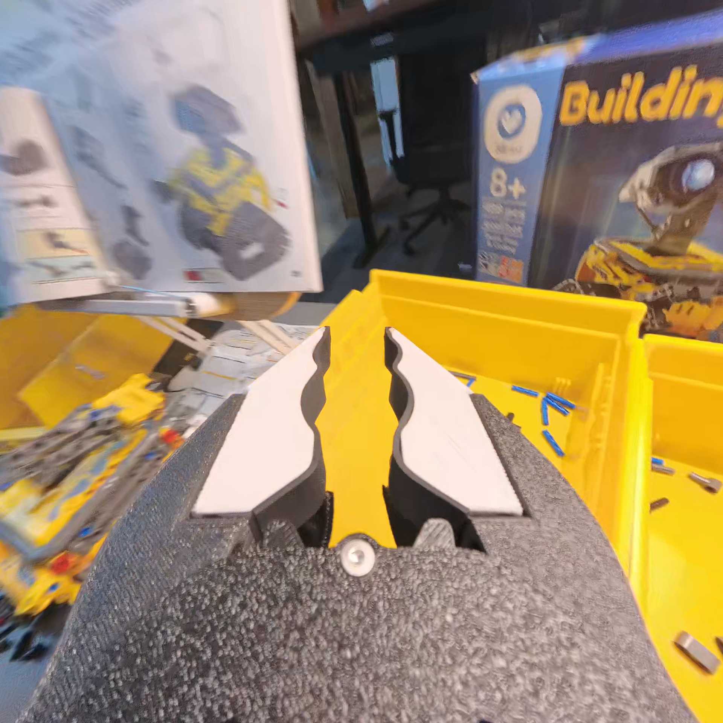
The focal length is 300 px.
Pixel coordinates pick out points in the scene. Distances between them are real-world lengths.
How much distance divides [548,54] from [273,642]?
332 millimetres

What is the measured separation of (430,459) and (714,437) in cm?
24.4

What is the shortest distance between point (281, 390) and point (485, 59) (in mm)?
2021

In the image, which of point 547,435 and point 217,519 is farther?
point 547,435

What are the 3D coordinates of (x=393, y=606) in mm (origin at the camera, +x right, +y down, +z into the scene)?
(5, 37, 46)

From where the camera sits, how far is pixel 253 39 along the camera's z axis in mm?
134

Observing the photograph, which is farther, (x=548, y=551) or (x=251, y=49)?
(x=251, y=49)

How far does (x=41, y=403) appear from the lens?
30.5cm

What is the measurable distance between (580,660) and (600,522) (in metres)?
0.13

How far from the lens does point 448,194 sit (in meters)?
1.81

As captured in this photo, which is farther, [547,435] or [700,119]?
[547,435]

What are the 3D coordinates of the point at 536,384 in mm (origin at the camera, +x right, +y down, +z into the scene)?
(161, 21, 279)

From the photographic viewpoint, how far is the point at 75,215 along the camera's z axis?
21.6cm

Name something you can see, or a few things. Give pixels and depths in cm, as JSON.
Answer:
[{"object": "instruction booklet", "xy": [164, 156], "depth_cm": 17.1}, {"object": "kit box", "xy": [606, 176], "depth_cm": 19.9}, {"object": "yellow parts bin", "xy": [501, 313], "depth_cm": 25.3}]

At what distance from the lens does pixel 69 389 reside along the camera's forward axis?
0.33m

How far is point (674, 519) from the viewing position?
0.20 metres

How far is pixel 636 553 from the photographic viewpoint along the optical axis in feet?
0.38

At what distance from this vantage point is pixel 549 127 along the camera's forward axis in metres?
0.21
